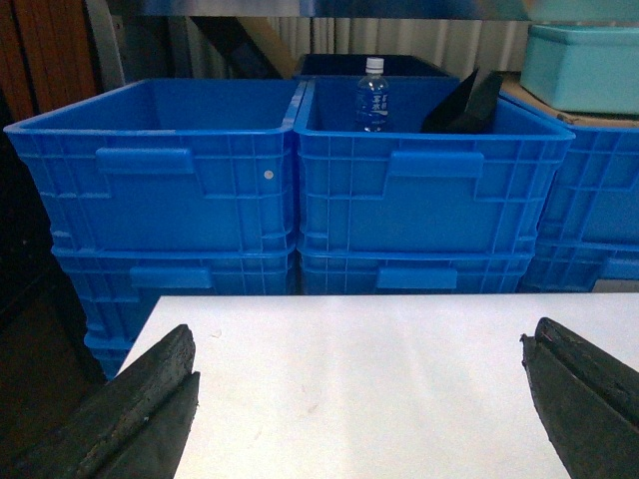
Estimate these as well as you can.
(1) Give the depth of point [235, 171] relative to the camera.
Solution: 0.454 m
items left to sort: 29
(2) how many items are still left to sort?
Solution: there are 29 items left to sort.
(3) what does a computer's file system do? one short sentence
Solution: it organizes how files are stored and found on a drive.
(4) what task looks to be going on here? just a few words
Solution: picking or sorting items with bins
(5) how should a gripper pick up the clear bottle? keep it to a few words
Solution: grip gently around its sides
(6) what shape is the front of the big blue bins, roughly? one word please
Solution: rectangular
